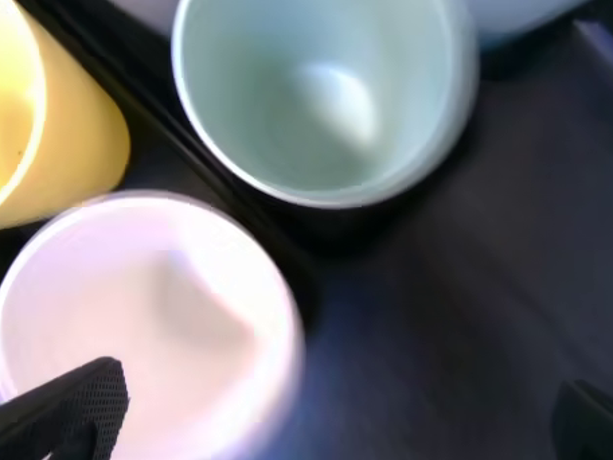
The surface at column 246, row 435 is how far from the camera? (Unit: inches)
4.9 inches
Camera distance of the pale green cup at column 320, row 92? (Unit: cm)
20.7 centimeters
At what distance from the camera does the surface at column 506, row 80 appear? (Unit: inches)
8.0 inches
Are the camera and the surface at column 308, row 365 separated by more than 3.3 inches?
Yes
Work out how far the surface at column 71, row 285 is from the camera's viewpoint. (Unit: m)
0.126 meters
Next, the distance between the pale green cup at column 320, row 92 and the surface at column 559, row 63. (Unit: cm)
11.5 centimeters
